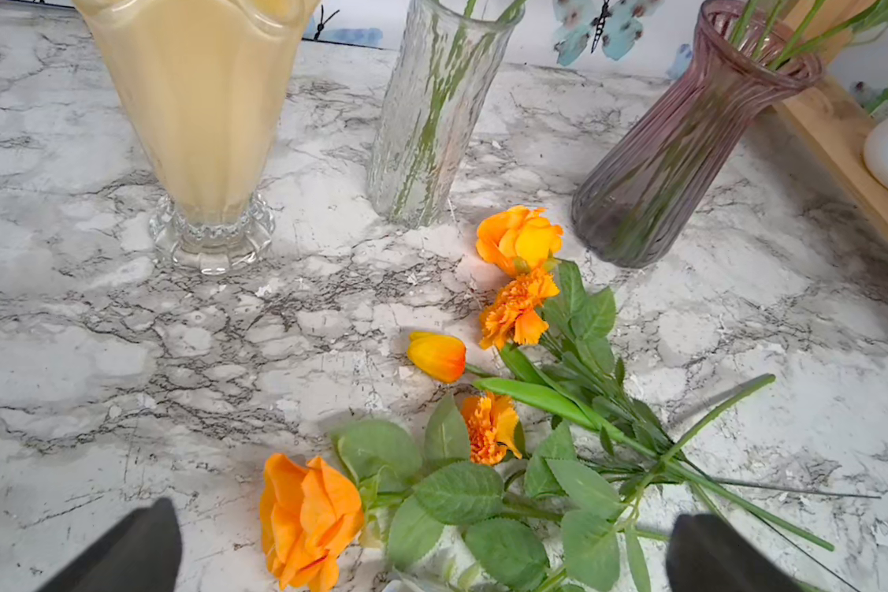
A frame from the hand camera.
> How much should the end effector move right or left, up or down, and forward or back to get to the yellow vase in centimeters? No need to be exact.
Left 10 cm, up 6 cm and forward 19 cm.
